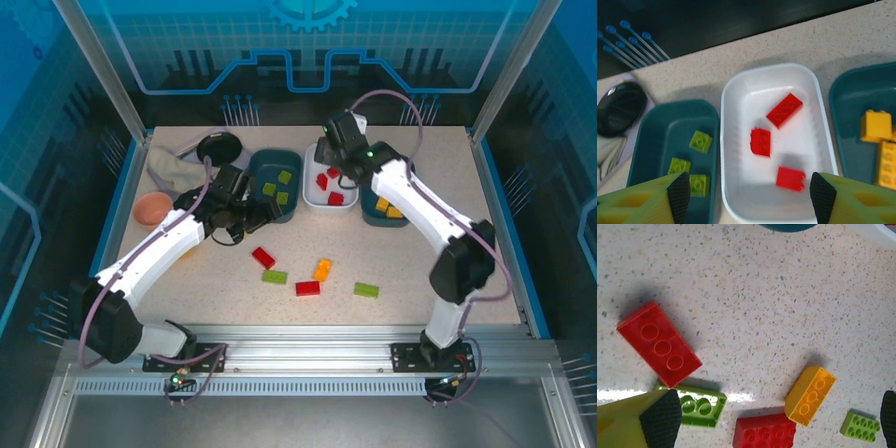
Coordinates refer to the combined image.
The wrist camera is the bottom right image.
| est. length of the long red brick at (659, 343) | 6.6 cm |
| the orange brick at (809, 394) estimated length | 6.5 cm |
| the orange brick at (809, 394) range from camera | 28.9 cm |
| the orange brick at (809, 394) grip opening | 3.8 cm |
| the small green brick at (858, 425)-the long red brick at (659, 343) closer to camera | the long red brick |
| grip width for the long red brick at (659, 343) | 3.1 cm |
